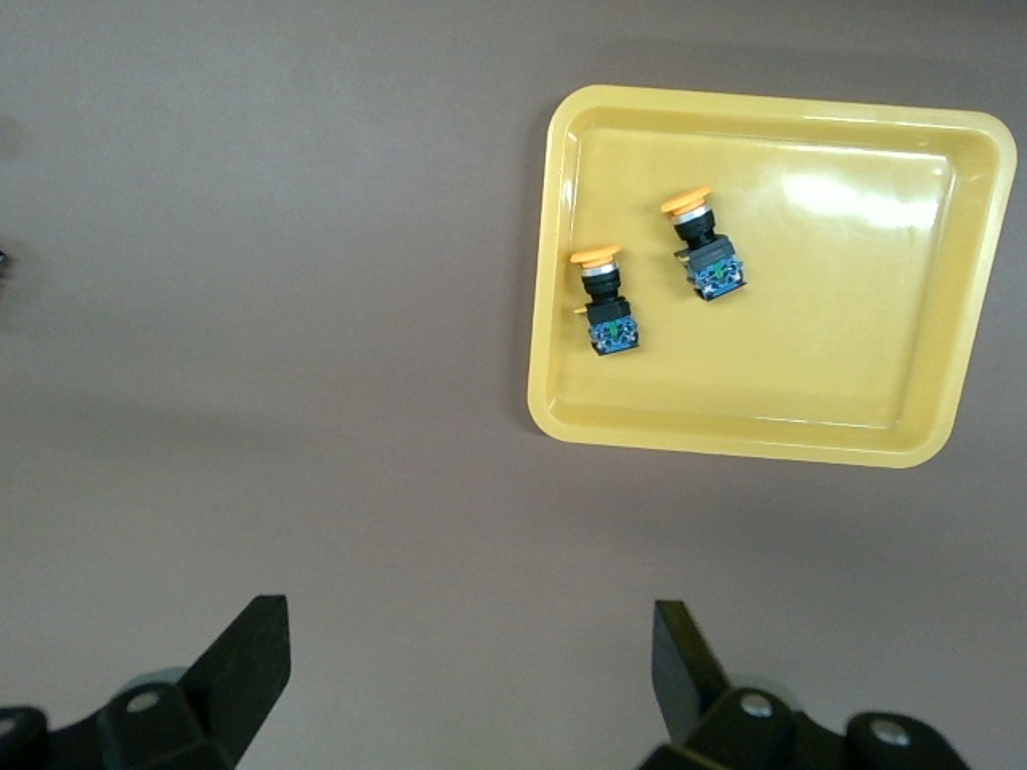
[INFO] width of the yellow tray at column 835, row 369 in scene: 335 mm.
